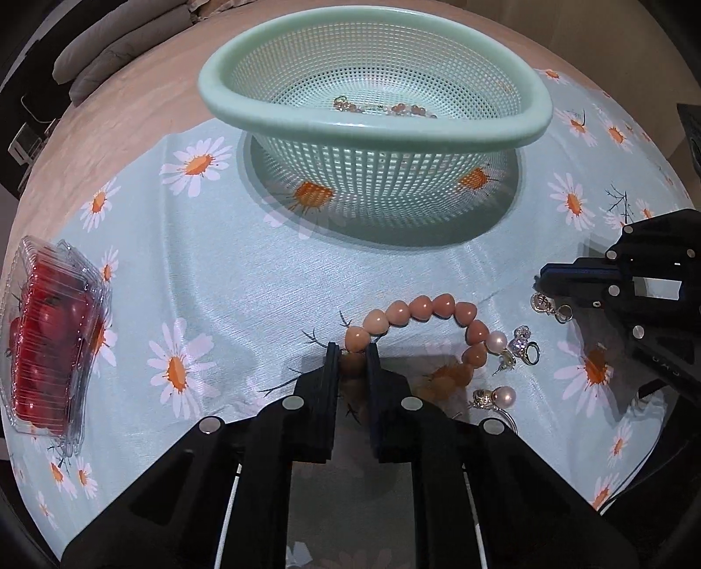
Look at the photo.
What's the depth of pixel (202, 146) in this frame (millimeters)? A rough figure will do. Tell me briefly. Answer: Estimated at 171 millimetres.
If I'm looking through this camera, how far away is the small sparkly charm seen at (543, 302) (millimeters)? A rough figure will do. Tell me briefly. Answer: Roughly 128 millimetres from the viewpoint.
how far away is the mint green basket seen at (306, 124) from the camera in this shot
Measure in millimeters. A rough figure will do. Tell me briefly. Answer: Roughly 75 millimetres.
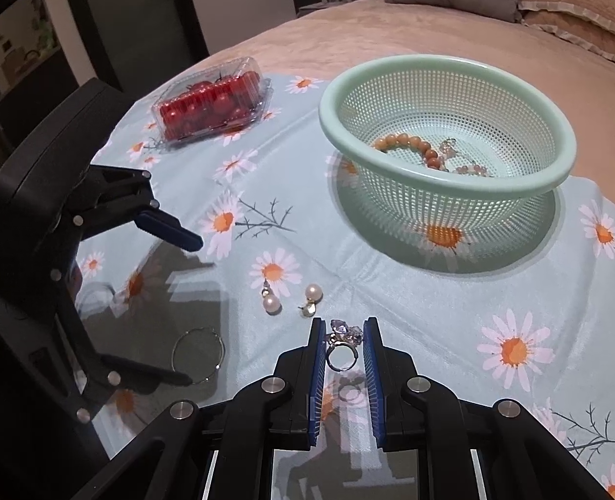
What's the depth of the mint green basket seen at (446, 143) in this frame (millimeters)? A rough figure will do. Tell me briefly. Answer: Estimated at 262 millimetres.
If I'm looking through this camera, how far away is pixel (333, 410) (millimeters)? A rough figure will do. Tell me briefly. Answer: Roughly 153 millimetres from the viewpoint.
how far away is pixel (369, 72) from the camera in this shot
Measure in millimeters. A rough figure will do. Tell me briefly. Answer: Roughly 246 millimetres.
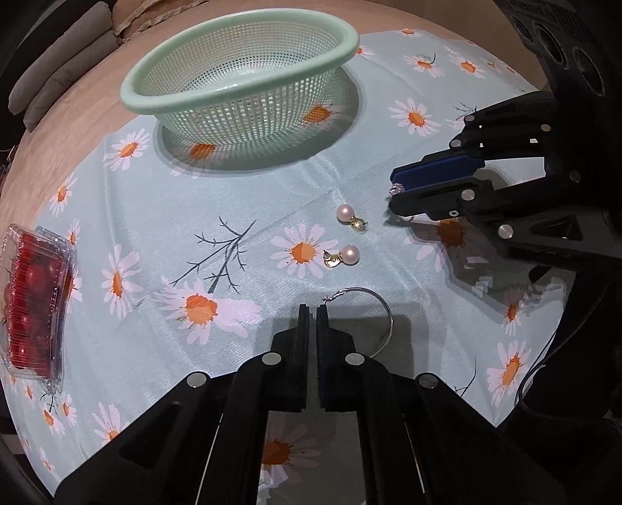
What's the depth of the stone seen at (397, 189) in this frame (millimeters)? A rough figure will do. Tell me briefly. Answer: Estimated at 135 millimetres.
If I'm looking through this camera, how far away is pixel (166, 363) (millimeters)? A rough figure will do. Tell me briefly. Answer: Roughly 120 millimetres from the viewpoint.
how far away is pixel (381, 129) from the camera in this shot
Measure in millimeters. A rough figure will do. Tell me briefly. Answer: Roughly 184 millimetres.
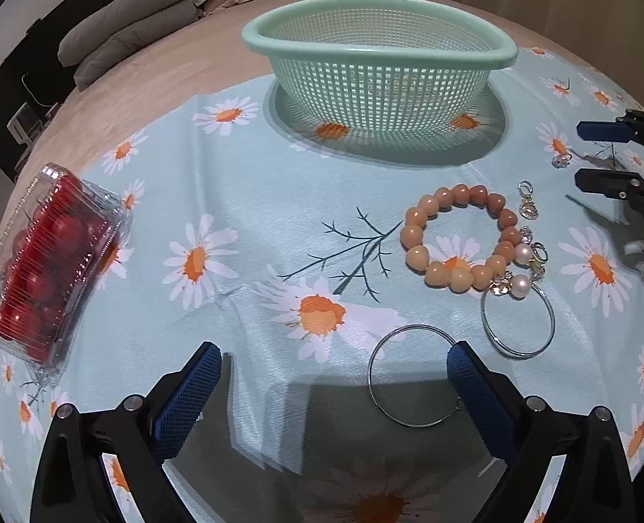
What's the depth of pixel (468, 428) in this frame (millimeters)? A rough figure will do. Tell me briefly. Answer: Estimated at 85 millimetres.
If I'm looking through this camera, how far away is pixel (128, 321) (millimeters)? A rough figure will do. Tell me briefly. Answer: Roughly 128 millimetres from the viewpoint.
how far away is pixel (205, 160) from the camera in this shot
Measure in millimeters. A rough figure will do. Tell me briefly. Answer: Roughly 174 millimetres.
